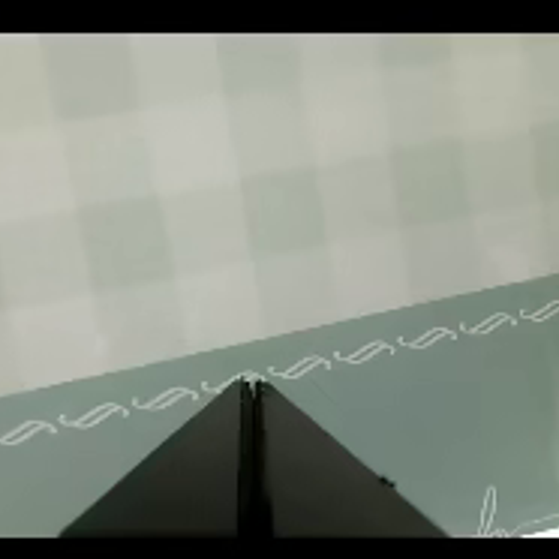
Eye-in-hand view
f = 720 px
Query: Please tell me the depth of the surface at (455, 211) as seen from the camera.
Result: 38.2 cm
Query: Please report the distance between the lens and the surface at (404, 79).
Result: 36.8 cm
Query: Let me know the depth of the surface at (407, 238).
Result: 37.7 cm
